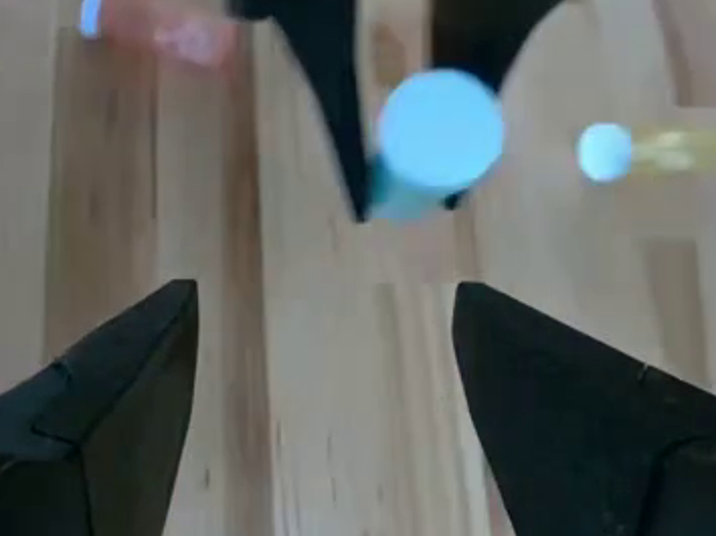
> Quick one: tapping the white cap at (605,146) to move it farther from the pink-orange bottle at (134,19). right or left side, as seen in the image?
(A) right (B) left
(B)
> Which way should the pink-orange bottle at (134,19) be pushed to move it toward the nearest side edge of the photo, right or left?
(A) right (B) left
(B)
